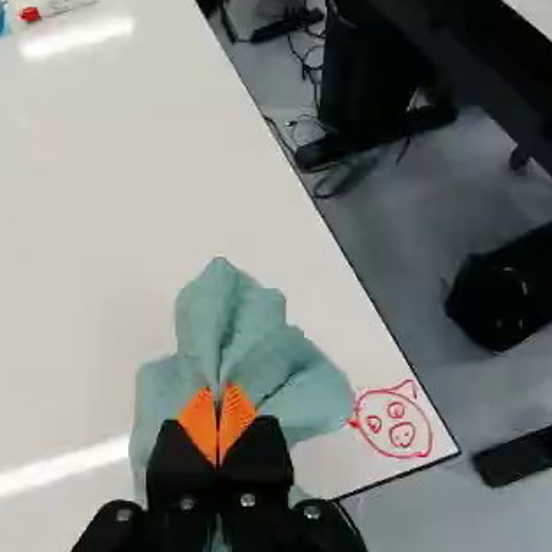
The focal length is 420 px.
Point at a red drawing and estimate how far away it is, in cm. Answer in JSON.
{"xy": [392, 422], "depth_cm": 33.4}
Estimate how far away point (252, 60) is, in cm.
174.5
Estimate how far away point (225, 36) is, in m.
1.835
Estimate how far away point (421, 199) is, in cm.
137.5
